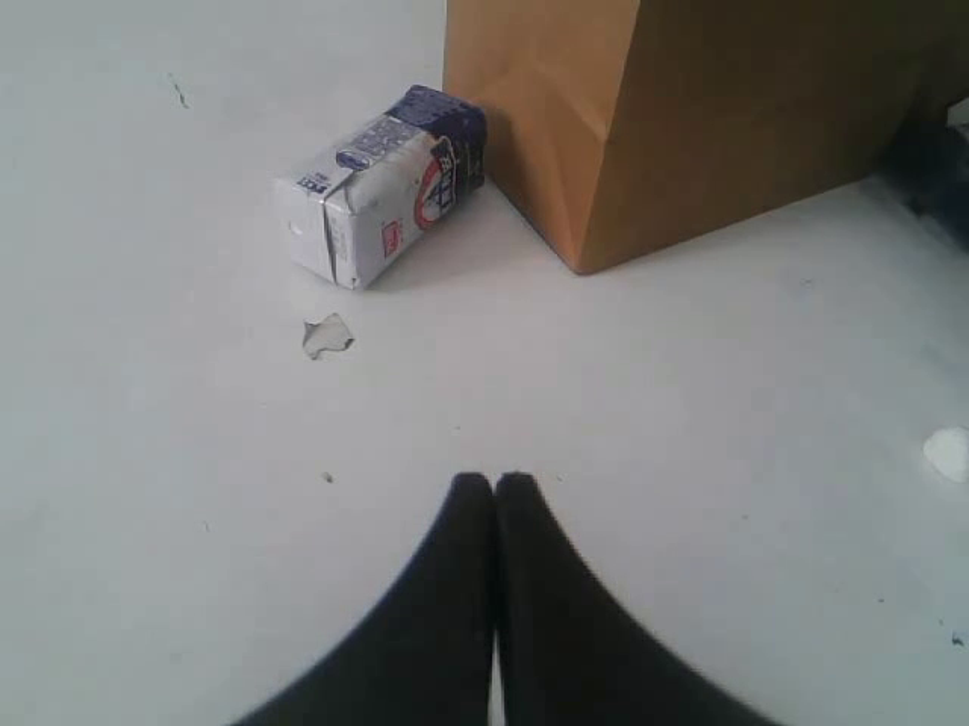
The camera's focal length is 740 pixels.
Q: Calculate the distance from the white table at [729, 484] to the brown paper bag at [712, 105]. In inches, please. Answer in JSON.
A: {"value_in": 5.9}
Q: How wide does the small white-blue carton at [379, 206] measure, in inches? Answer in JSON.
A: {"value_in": 2.1}
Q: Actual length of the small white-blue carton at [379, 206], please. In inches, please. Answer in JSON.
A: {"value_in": 4.3}
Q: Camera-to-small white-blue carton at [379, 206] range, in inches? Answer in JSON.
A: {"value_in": 12.1}
